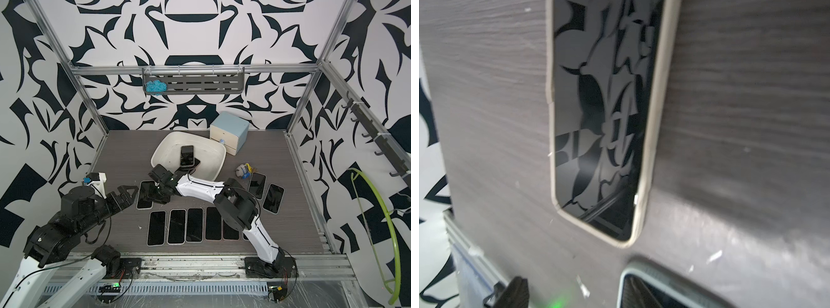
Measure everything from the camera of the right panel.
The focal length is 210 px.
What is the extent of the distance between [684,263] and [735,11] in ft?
0.415

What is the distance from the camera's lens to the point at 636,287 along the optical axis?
85 mm

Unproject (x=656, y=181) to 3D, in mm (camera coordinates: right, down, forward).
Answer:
(18, 17, 137)

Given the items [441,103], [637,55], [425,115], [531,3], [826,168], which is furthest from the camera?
[425,115]

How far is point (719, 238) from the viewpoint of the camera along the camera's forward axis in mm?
126

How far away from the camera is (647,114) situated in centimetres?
12.3

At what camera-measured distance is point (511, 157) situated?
0.212 meters

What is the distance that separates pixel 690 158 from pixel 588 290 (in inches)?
6.45

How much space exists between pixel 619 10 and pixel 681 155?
0.081 m

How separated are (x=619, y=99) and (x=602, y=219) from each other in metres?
0.087

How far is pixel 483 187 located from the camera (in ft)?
0.885

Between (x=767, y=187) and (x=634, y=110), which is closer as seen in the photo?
(x=767, y=187)

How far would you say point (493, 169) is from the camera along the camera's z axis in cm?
24.1

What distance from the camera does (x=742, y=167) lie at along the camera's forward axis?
0.112m

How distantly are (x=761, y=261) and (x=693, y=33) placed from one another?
10.8 cm

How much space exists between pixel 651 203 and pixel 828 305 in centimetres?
8.6

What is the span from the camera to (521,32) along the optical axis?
0.526ft

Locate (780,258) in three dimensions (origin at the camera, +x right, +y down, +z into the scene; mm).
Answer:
(72, 47, 114)

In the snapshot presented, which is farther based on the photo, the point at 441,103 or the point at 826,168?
the point at 441,103

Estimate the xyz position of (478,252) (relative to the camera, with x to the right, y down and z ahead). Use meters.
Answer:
(-0.273, 0.171, 0.342)

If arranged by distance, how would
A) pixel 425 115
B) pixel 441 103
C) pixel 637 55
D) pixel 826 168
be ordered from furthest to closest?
pixel 425 115 → pixel 441 103 → pixel 637 55 → pixel 826 168

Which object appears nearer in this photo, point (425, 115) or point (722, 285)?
point (722, 285)

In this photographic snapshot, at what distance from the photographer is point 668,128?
125mm
